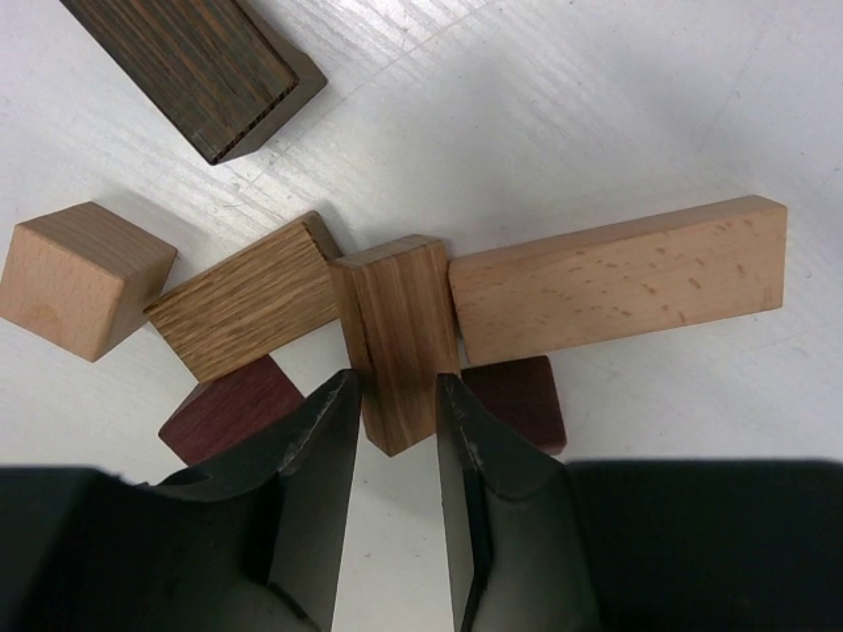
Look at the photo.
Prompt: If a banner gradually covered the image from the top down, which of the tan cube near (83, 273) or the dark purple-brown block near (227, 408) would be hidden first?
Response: The tan cube.

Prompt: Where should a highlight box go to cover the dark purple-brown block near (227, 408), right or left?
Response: Left.

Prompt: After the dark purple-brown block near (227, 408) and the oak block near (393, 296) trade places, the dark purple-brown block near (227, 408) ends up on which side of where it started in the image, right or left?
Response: Right.

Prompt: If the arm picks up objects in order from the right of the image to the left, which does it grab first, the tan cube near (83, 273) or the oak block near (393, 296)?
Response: The oak block.

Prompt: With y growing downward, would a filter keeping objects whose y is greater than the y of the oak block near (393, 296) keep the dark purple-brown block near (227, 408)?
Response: Yes.

